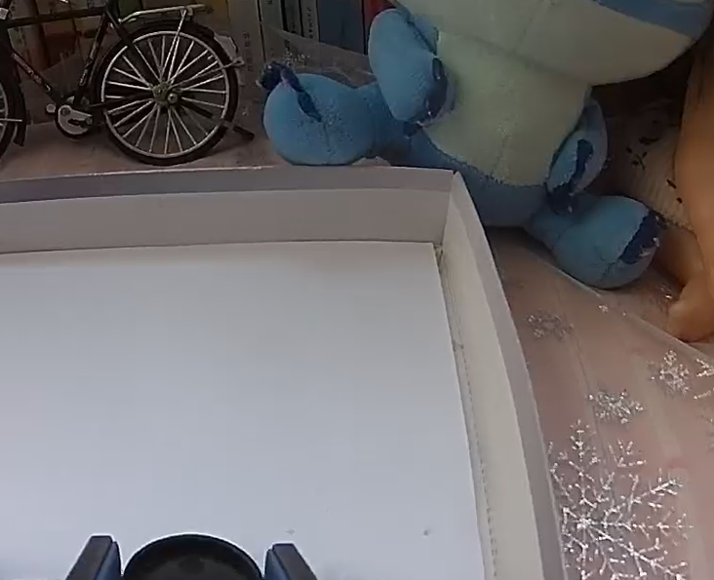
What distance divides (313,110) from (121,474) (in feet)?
0.438

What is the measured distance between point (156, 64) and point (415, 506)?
238mm

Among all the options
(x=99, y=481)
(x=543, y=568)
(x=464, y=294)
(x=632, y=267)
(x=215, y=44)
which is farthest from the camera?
(x=215, y=44)

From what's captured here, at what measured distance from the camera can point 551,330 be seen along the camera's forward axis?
0.246 m

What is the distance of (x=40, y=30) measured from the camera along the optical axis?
0.328 metres

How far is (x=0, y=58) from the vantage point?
1.055ft

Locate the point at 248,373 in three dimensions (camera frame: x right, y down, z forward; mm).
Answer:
(-33, 26, 221)

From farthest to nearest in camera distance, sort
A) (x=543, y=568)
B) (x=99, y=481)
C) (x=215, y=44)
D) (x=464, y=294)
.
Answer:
(x=215, y=44)
(x=464, y=294)
(x=99, y=481)
(x=543, y=568)

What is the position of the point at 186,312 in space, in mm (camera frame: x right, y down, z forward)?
(-57, 7, 240)

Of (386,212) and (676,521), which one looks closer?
(676,521)

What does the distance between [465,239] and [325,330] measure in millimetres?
54

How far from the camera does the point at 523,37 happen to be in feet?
0.753

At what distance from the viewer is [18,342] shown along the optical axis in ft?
0.745

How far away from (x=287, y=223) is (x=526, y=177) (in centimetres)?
8.9

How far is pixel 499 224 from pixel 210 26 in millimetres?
180

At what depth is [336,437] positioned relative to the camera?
20.5cm

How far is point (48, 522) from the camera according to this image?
0.176 m

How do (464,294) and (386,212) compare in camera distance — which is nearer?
(464,294)

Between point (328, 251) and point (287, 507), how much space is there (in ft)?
0.350

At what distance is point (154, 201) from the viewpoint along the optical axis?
0.256 meters

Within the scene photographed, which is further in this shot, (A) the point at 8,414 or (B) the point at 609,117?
(B) the point at 609,117

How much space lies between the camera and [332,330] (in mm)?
237

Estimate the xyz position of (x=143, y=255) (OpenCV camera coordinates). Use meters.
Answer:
(-0.078, -0.013, 0.262)
